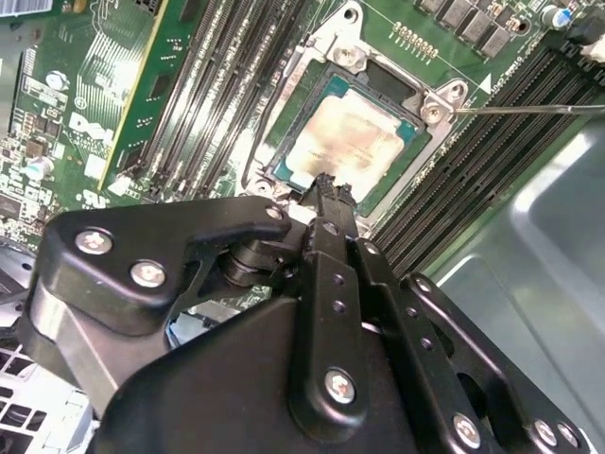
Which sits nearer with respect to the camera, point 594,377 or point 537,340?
point 594,377

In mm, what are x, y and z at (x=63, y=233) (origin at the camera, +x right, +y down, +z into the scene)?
(-42, 1, 67)

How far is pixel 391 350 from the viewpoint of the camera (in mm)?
86

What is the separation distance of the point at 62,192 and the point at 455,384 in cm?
19.3

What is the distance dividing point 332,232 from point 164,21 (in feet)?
0.283

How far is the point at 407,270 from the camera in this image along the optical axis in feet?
0.708

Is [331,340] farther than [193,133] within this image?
No

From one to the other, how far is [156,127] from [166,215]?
91mm

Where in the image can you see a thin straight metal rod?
[529,109]

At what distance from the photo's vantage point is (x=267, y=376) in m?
0.065

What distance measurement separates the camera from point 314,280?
0.087 m

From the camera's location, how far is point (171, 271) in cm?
7.2

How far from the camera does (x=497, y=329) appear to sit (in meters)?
0.170

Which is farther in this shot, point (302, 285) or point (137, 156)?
point (137, 156)

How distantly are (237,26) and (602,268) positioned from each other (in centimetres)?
17.0

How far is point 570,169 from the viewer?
176mm

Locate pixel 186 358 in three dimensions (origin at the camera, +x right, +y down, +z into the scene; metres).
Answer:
(-0.019, 0.022, 0.061)

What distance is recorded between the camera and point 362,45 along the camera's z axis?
0.148m
